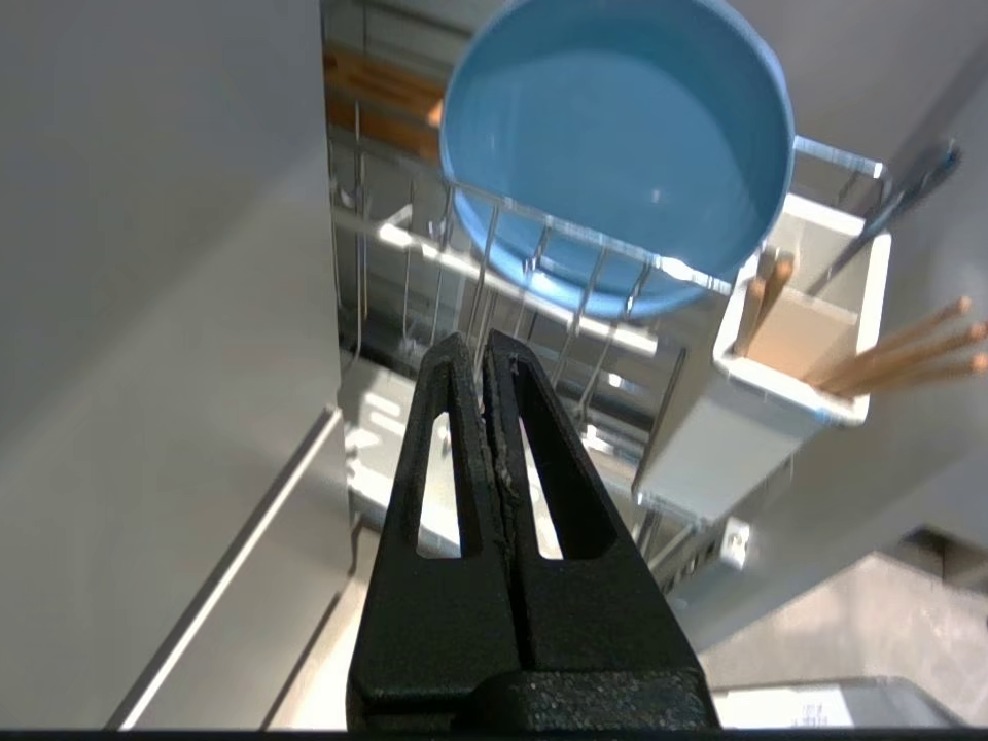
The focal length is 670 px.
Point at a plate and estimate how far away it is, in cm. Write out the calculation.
Position in the image: (615, 154)
Opposite edges: (442, 160), (794, 160)
Size in pixels = 794 - 442 = 352 px
Actual size ~ 20.6 cm
Distance = focal length * actual size / size in pixels = 670 * 20.6 / 352 = 39.2 cm
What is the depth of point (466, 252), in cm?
49.3
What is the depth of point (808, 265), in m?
0.420
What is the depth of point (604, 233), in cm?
44.4
